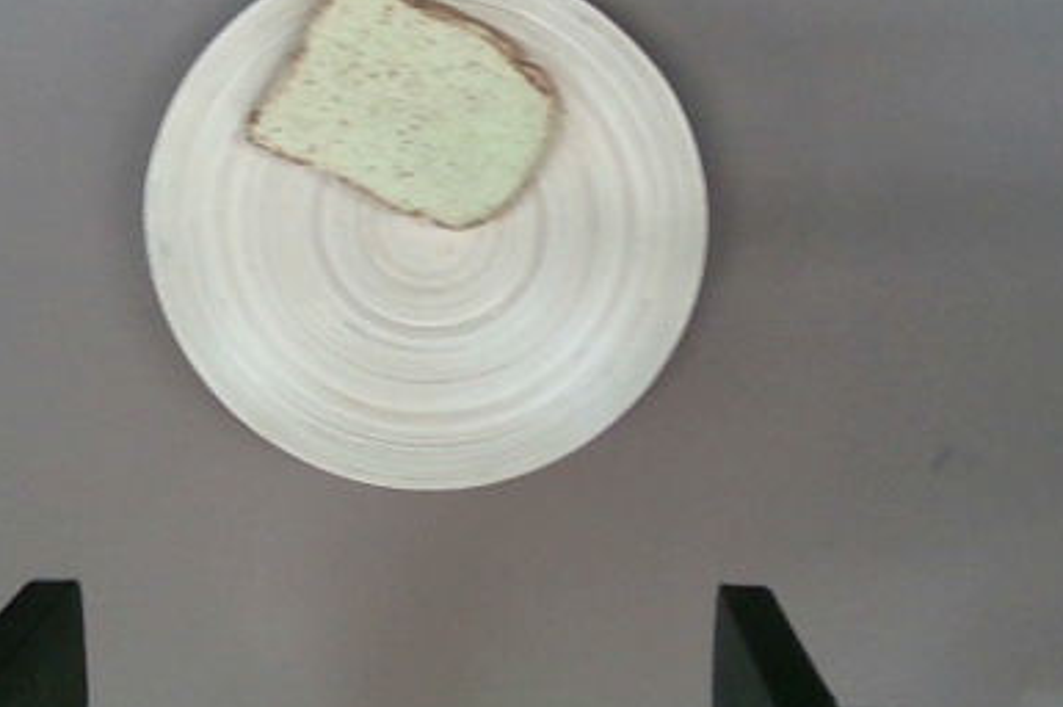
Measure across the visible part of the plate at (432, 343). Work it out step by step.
Real span: about 30.3 cm
Opposite edges: (144, 220), (705, 220)
Apparent span = 705 - 144 = 561 px
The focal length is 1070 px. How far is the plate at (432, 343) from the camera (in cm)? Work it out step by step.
Depth = focal length * real span / apparent span = 1070 * 30.3 / 561 = 57.8 cm
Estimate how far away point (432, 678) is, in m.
0.709
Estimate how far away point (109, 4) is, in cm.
58.9
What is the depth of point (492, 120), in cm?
56.2
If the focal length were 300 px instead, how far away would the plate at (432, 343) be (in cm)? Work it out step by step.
Depth = focal length * real span / apparent span = 300 * 30.3 / 561 = 16.2 cm
